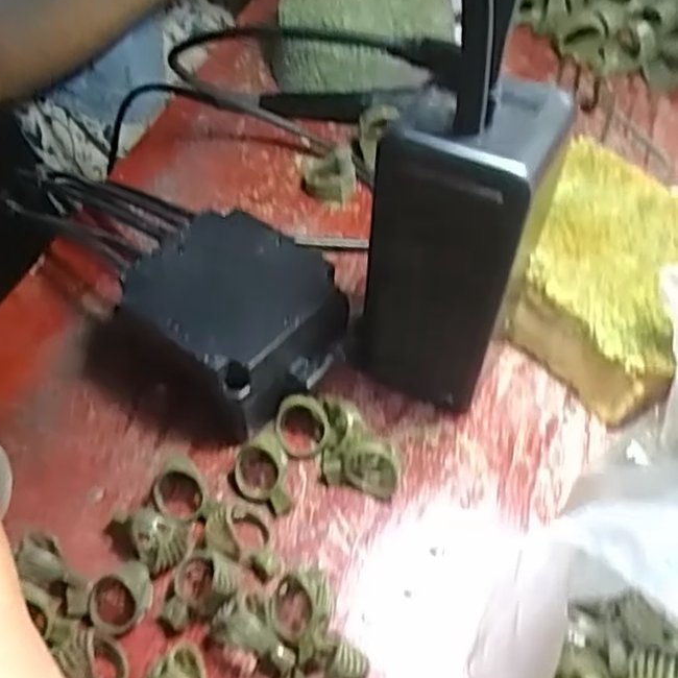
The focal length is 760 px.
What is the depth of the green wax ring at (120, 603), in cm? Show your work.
Endpoints: (120, 564), (120, 636)
True size: about 2.7 cm
Apparent size = 636 - 564 = 72 px
Distance from the camera = focal length * true size / apparent size = 760 * 2.7 / 72 = 28.5 cm
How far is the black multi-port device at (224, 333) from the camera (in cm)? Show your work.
Endpoints: (170, 236), (318, 379)
True size: about 9.2 cm
Apparent size = sqrt((318 - 170)^2 + (379 - 236)^2) = 206 px
Distance from the camera = focal length * true size / apparent size = 760 * 9.2 / 206 = 33.9 cm
